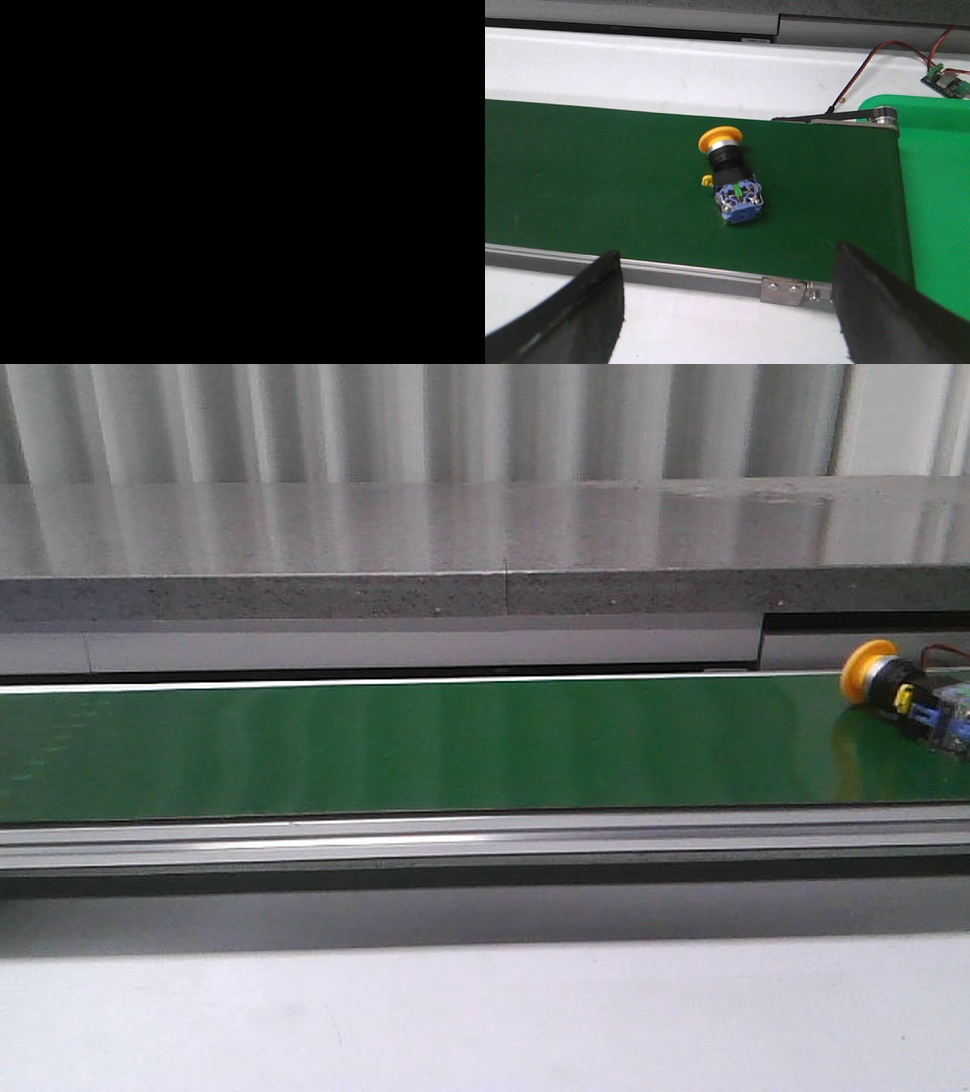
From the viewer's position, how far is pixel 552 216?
0.996 feet

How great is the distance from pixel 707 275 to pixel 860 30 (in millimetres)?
370

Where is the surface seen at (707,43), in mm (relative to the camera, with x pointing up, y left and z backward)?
(174, 24, -505)

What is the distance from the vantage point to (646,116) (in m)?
0.355

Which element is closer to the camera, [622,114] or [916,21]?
[622,114]

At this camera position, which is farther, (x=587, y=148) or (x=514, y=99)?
(x=514, y=99)

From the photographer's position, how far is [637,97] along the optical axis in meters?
0.459

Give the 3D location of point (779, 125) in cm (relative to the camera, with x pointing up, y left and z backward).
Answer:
(4.4, -5.0, -34.5)

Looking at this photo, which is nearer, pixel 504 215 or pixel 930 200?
pixel 504 215

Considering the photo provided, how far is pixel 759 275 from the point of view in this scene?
276mm

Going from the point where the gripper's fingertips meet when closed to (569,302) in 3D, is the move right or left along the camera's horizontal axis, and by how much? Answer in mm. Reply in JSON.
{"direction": "left", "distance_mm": 37}

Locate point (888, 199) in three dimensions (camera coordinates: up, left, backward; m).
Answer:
(-0.021, -0.132, -0.302)

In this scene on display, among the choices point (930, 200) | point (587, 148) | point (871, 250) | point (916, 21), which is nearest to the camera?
point (871, 250)

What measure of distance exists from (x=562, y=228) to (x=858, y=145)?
25.8cm

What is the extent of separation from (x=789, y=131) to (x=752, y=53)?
19.3 centimetres

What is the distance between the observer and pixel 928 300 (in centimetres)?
8.1

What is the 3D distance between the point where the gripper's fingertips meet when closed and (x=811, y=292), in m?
0.179

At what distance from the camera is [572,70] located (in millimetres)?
486

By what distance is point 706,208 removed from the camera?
0.996ft

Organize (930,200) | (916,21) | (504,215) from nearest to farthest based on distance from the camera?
(504,215) → (930,200) → (916,21)

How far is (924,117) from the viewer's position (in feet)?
1.338

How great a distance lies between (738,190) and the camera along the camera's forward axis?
28.2cm

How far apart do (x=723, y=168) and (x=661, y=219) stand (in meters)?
0.065

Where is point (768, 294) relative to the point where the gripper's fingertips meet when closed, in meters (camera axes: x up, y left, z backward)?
(-0.066, -0.032, -0.184)

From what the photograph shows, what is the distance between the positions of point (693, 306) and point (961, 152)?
31.9cm

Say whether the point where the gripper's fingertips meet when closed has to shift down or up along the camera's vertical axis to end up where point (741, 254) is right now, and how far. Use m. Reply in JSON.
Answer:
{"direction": "down", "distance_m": 0.030}

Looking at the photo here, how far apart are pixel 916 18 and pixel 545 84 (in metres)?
0.451
